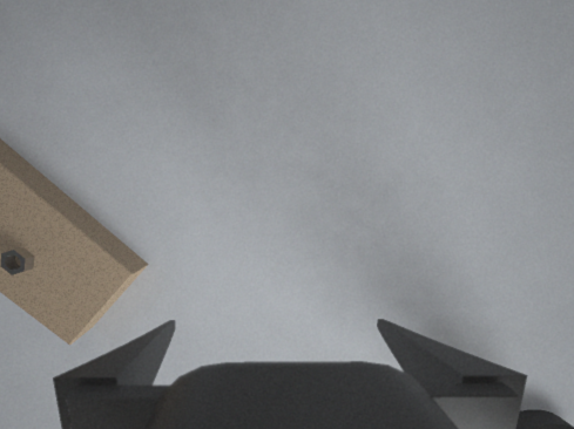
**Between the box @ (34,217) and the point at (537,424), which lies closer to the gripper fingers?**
Closest is the box @ (34,217).

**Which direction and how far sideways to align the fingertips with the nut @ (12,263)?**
181 millimeters to the left, more or less.

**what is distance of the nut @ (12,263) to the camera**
It's 194 millimeters away.

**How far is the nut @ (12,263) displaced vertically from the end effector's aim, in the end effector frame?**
Just 20 millimeters up.

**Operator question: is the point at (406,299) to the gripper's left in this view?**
No

